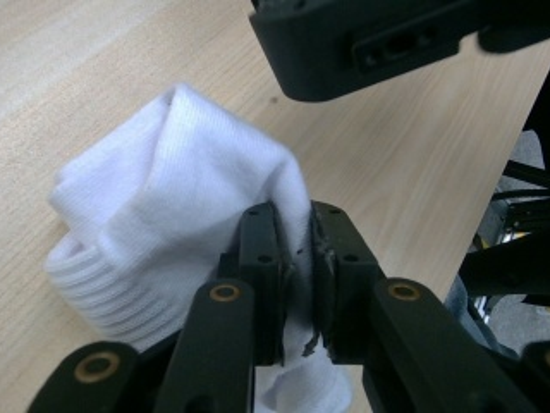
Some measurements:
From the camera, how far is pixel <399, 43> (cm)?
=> around 7.9 cm
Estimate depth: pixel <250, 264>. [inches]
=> around 2.8 in
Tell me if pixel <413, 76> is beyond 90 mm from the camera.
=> yes
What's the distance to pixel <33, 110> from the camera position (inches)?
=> around 4.6 in
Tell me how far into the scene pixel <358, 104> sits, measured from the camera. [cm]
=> around 19.0 cm
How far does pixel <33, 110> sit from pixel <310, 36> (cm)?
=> around 9.4 cm
